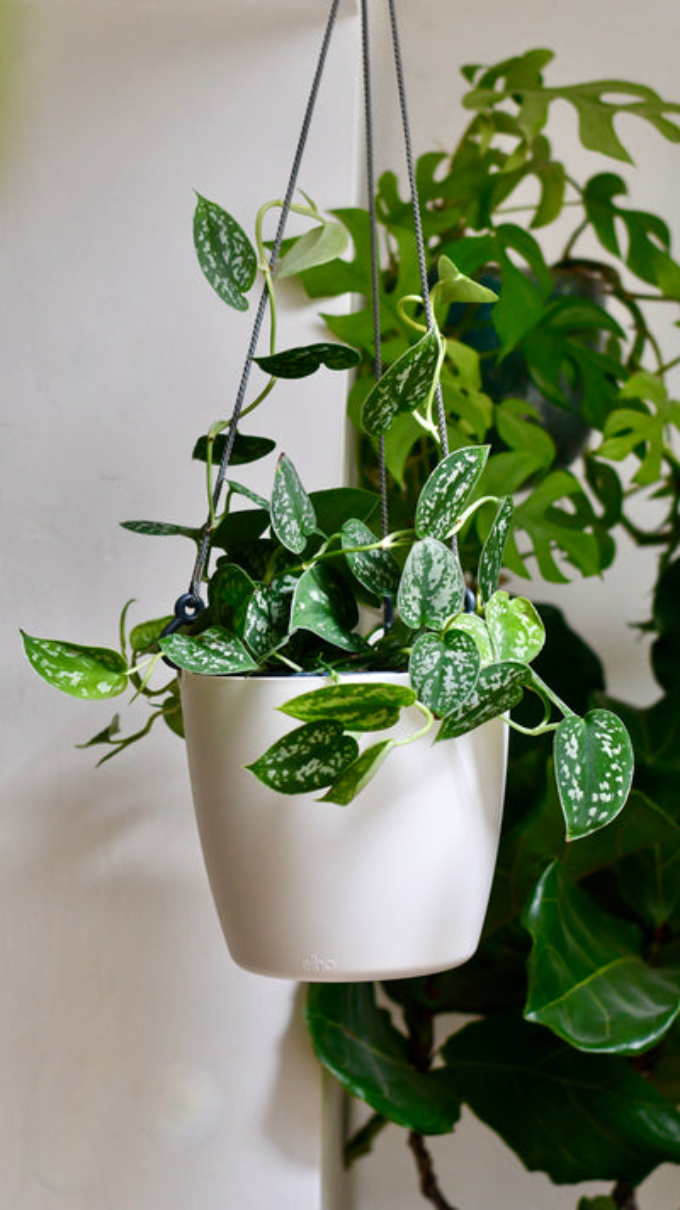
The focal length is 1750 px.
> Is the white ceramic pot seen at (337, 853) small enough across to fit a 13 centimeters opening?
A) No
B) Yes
A) No
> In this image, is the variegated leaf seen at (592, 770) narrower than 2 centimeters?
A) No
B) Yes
A) No
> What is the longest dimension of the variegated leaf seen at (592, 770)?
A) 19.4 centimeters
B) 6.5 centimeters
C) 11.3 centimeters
B) 6.5 centimeters
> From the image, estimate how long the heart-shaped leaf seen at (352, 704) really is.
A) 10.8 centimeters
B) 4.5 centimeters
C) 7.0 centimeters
C) 7.0 centimeters
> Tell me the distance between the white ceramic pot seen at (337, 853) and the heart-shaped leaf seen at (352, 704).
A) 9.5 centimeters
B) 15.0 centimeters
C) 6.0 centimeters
A) 9.5 centimeters
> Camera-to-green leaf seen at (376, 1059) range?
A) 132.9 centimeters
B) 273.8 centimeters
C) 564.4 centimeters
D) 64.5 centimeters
A) 132.9 centimeters
